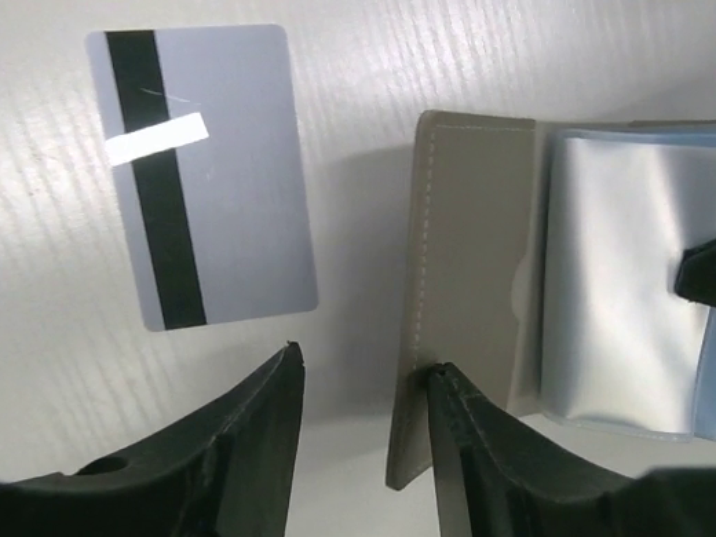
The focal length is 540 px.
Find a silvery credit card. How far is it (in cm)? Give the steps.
Pixel: (194, 101)
Endpoints: (185, 28), (222, 321)
Size in pixels = √((222 − 185)² + (321 − 28)²) = 295 px
Physical size ≈ 8.5 cm
Distance = focal length × physical size / size in pixels = 540 × 8.5 / 295 = 15.6 cm
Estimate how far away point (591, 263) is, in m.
0.166
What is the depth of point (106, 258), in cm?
15.8
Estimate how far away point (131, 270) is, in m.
0.161
